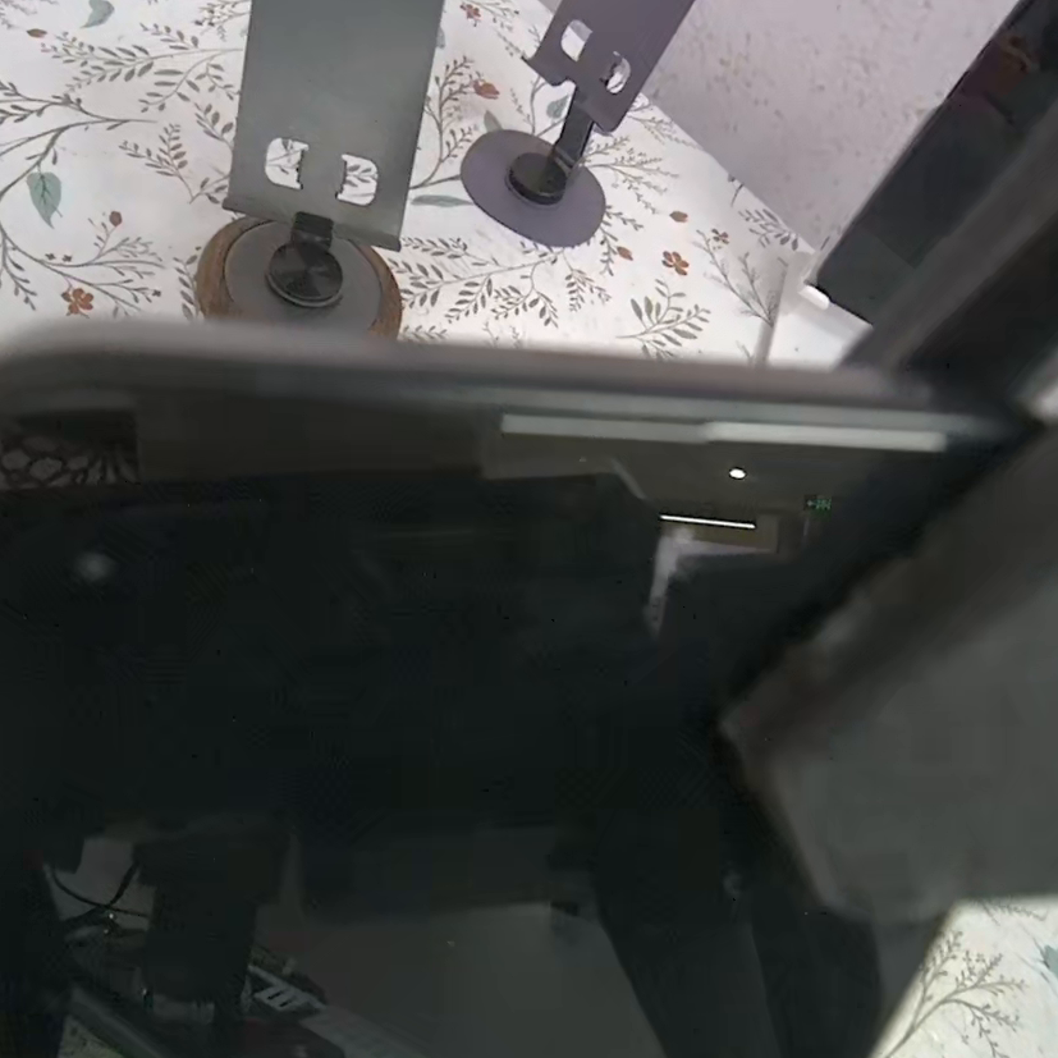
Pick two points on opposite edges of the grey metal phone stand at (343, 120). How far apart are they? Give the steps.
True span ≈ 6.7 cm
Edges: (238, 106), (418, 131)
Apparent span = √((418 − 238)² + (131 − 106)²) = 182 px
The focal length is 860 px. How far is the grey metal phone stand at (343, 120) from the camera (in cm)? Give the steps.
Depth = focal length × true span / apparent span = 860 × 6.7 / 182 = 31.7 cm
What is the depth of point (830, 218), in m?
0.568
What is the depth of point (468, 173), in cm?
47.1
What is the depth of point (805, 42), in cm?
53.0
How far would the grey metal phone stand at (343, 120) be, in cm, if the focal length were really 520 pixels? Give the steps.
Depth = focal length × true span / apparent span = 520 × 6.7 / 182 = 19.1 cm
